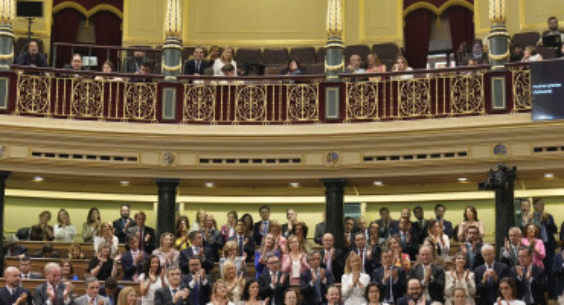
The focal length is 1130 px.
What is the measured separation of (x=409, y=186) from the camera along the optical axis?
1731cm

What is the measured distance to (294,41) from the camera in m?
18.9

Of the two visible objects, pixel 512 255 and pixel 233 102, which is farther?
pixel 233 102

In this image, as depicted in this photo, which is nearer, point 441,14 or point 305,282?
point 305,282

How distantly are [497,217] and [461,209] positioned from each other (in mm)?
2532

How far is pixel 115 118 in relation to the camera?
52.5 ft

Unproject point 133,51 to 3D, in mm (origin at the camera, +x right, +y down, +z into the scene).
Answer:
(-2314, -1579, 17548)

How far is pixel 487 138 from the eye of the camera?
1522 cm

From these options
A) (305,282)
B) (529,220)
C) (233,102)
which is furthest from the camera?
(233,102)

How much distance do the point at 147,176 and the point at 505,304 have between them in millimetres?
7047

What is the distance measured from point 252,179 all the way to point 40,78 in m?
3.31

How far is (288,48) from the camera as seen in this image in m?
18.8

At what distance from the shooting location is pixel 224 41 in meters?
18.9

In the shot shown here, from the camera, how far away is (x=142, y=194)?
17.7 m

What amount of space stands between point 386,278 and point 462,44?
702 centimetres

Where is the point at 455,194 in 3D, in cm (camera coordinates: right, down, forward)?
(265, 64, 1748)

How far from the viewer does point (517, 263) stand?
11.2 meters

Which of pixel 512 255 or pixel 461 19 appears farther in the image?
pixel 461 19

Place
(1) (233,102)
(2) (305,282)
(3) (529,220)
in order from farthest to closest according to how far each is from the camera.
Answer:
(1) (233,102)
(3) (529,220)
(2) (305,282)

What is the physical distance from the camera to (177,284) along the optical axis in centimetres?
1030

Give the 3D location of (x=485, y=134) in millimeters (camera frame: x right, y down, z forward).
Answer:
(2708, -234, 15202)

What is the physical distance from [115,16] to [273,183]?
4.51 m

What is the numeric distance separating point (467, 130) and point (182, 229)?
4324 millimetres
